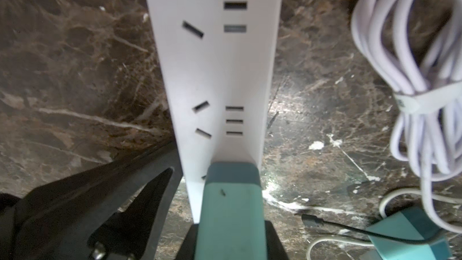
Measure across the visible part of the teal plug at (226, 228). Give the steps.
Real span: about 2.6 cm
Edges: (197, 228), (265, 228)
Span in the image = 265 - 197 = 68 px
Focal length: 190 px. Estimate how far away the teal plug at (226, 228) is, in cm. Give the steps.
Depth = focal length * real span / span in the image = 190 * 2.6 / 68 = 7.3 cm
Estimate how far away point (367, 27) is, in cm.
7.8
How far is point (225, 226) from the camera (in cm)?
7.3
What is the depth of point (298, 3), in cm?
8.5
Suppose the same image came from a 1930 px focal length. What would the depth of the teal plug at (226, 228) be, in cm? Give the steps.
Depth = focal length * real span / span in the image = 1930 * 2.6 / 68 = 73.8 cm
